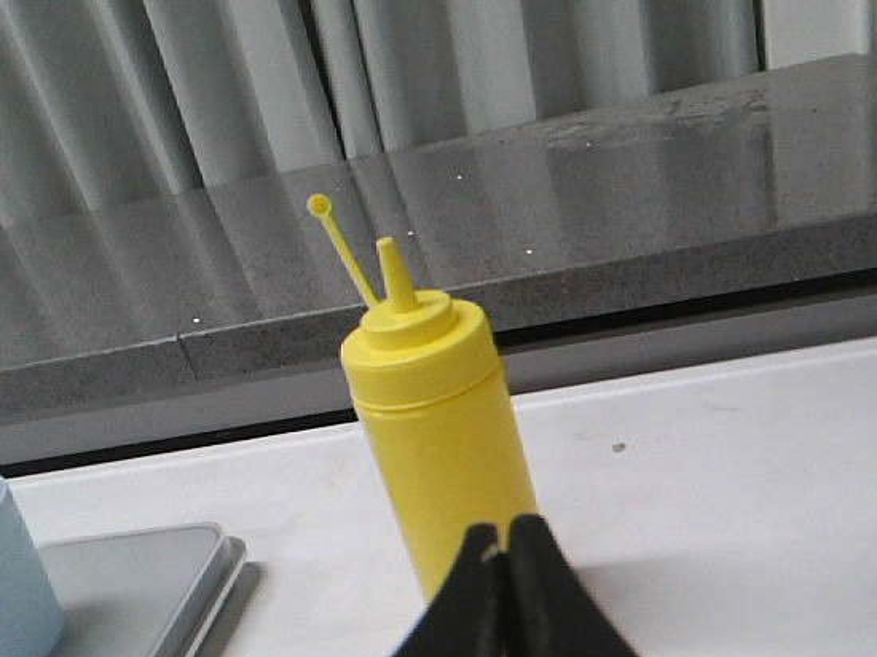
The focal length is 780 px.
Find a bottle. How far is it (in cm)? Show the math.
Location: (423, 365)
Endpoints: (355, 403), (498, 355)
Size in pixels = √((498 - 355)² + (403 - 355)²) = 151 px
Actual size ≈ 6.1 cm
Distance from the camera = focal length × actual size / size in pixels = 780 × 6.1 / 151 = 31.5 cm
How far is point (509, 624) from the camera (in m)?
0.09
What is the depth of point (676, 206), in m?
0.62
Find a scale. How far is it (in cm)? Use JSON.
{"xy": [139, 594], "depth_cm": 41.8}
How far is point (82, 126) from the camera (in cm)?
115.0
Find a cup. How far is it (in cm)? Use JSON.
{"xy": [29, 609], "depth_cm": 37.9}
